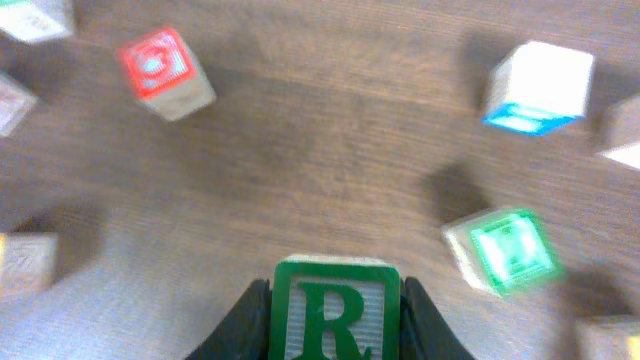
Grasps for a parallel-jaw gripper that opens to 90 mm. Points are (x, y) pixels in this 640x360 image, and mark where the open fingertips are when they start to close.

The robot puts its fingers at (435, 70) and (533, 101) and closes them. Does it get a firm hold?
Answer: No

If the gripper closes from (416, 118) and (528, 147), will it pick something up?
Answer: No

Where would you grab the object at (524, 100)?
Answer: [[498, 156], [517, 39]]

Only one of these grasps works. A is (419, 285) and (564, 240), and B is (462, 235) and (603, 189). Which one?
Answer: A

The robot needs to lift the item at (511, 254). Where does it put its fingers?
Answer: [[459, 310], [509, 190]]

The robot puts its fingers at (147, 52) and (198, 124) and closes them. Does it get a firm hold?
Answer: Yes

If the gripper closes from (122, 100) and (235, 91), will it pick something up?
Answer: Yes

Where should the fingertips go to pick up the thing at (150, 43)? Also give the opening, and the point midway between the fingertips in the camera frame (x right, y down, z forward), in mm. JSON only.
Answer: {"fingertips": [[136, 107], [219, 62]], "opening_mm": 54, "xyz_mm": [-80, -54, 186]}

